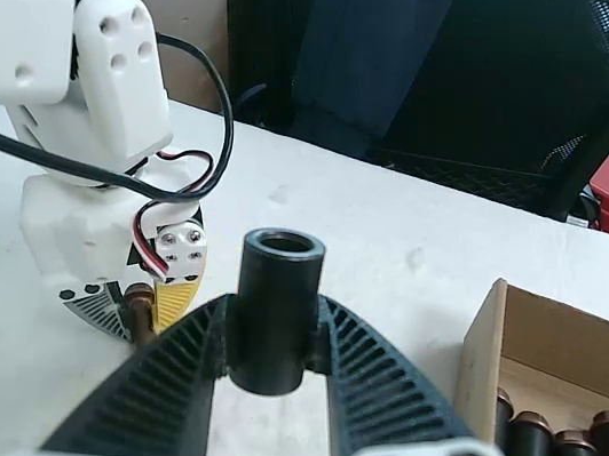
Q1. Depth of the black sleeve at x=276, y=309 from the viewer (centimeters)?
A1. Around 11cm.

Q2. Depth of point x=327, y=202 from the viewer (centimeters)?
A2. Around 41cm.

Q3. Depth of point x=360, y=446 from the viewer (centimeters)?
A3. Around 8cm.

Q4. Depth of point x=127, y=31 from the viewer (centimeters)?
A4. Around 16cm.

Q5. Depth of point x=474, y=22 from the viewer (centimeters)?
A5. Around 49cm.

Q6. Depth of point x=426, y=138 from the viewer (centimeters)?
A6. Around 60cm.

